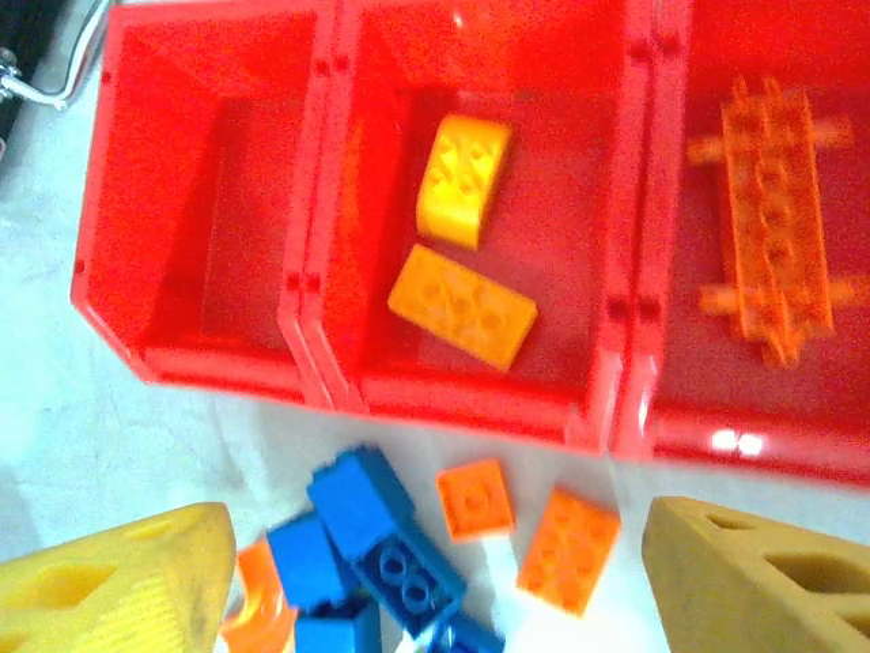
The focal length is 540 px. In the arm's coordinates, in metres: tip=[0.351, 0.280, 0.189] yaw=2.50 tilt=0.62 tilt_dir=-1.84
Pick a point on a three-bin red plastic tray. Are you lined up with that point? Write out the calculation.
Three-bin red plastic tray: pixel (267, 128)
Going straight down, the gripper lands at: (520, 445)
Error right in the picture ≈ -0.142 m
Error up in the picture ≈ 0.177 m
Picture right, in the arm's axes = (cos(yaw), sin(yaw)) = (cos(2.50), sin(2.50)) = (-0.801, 0.598)
Picture up, in the arm's axes = (-sin(yaw), cos(yaw)) = (-0.598, -0.801)
Move = error right × picture right + error up × picture up = -0.142 × (-0.801, 0.598) + 0.177 × (-0.598, -0.801) = (0.008, -0.227) m
Goal = tip + move = (0.351, 0.280) + (0.008, -0.227) = (0.359, 0.053) m
Length of the move = √(0.008² + (-0.227)²) = 0.227 m
Lined up (within 0.02 m)? 0.227 ≥ 0.02, so no
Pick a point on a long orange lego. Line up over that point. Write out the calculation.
Long orange lego: pixel (780, 295)
Going straight down, the gripper lands at: (520, 445)
Error right in the picture ≈ 0.106 m
Error up in the picture ≈ 0.059 m
Picture right, in the arm's axes = (cos(yaw), sin(yaw)) = (cos(2.50), sin(2.50)) = (-0.801, 0.598)
Picture up, in the arm's axes = (-sin(yaw), cos(yaw)) = (-0.598, -0.801)
Move = error right × picture right + error up × picture up = 0.106 × (-0.801, 0.598) + 0.059 × (-0.598, -0.801) = (-0.120, 0.016) m
Goal = tip + move = (0.351, 0.280) + (-0.120, 0.016) = (0.231, 0.296) m
Length of the move = √((-0.120)² + 0.016²) = 0.121 m
Already lined up (within 0.02 m)? 0.121 ≥ 0.02, so no
